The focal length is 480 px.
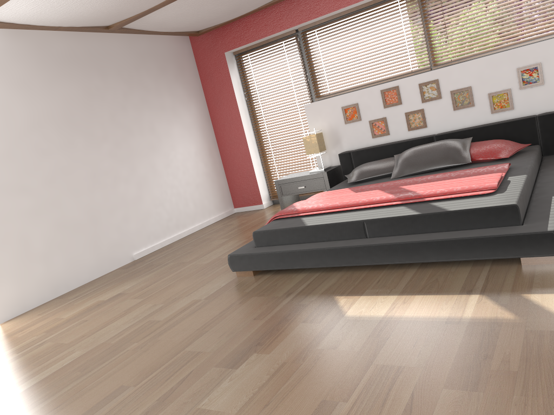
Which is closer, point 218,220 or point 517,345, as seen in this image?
point 517,345

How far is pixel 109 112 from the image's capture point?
518 cm

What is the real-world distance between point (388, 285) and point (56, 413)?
1835 millimetres

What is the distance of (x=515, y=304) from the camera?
2.19m

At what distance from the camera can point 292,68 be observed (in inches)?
234

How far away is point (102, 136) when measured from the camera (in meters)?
5.07

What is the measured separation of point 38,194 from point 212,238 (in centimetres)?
182

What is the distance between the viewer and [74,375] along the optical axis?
2.61 metres

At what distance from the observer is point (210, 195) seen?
6.40 m

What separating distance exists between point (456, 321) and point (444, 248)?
0.67 m

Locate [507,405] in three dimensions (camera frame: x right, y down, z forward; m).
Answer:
(0.75, 0.64, 1.55)

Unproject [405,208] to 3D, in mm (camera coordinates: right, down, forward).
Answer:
(853, 9, 3185)

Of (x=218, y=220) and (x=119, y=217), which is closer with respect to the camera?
(x=119, y=217)

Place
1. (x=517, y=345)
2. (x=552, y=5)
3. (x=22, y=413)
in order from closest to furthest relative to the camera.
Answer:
(x=517, y=345) < (x=22, y=413) < (x=552, y=5)

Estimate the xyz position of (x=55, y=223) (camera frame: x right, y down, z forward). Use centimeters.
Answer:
(-208, 16, 452)

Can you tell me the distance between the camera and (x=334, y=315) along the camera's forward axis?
101 inches

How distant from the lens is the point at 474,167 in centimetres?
401

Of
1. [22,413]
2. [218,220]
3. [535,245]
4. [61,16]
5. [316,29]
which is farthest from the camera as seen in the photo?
[218,220]

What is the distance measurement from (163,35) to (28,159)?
2.50 m

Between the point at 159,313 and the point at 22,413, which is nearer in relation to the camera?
the point at 22,413

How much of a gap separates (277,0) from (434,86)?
1.96 meters

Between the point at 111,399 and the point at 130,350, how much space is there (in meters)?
0.53

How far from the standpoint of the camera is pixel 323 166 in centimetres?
578
